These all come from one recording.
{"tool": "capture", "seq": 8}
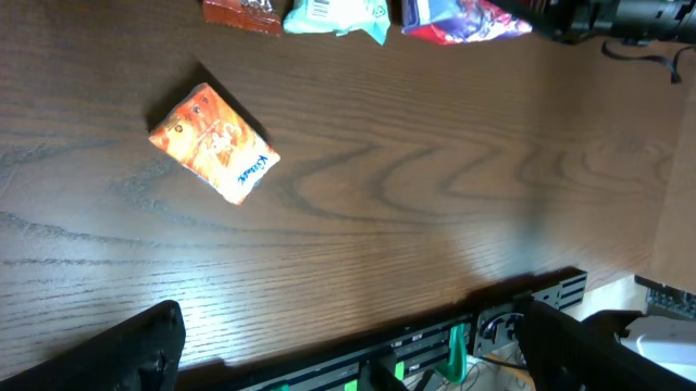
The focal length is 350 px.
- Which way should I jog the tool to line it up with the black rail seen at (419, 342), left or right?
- right
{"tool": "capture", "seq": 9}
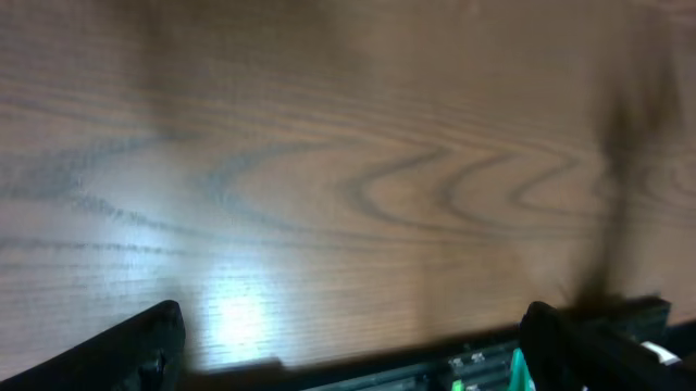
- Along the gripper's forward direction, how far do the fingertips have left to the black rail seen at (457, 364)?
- around 184 mm
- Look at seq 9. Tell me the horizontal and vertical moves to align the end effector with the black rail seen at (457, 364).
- right by 113 mm, down by 250 mm
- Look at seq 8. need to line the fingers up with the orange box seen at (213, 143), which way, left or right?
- left
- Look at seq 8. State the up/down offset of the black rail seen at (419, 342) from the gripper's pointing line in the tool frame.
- down by 266 mm
